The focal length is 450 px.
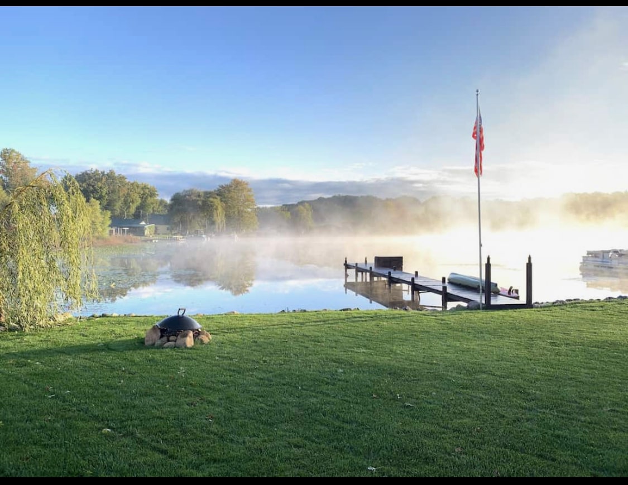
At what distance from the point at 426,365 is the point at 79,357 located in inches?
216

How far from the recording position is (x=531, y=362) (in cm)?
681

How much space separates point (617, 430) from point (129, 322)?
10.0 m

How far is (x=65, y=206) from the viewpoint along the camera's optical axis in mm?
9961

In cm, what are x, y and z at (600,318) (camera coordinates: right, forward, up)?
(689, 1074, -184)

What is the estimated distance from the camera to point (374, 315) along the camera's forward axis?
1188 centimetres

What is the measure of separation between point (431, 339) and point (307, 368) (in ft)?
10.4

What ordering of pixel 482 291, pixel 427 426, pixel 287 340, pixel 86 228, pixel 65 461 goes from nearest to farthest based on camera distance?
pixel 65 461, pixel 427 426, pixel 287 340, pixel 86 228, pixel 482 291

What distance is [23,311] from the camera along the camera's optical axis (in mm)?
9289

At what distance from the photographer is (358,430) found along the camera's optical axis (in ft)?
14.4

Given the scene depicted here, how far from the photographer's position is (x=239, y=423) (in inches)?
178

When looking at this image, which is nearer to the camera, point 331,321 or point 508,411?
point 508,411

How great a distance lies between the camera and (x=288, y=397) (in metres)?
5.29

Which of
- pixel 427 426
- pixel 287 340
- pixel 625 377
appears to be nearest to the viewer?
pixel 427 426

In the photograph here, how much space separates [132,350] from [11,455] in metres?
3.86

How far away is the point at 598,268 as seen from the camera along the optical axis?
1359 inches

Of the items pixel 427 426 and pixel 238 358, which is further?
pixel 238 358

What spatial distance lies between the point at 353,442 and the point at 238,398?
169 cm

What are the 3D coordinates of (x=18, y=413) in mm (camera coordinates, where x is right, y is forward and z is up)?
(-3173, 4797, -1841)

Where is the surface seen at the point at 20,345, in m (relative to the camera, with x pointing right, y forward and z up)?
(-5.29, 8.05, -1.86)

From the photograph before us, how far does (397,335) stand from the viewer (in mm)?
9023

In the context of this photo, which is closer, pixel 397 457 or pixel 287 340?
pixel 397 457

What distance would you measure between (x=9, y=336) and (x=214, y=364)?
16.5ft
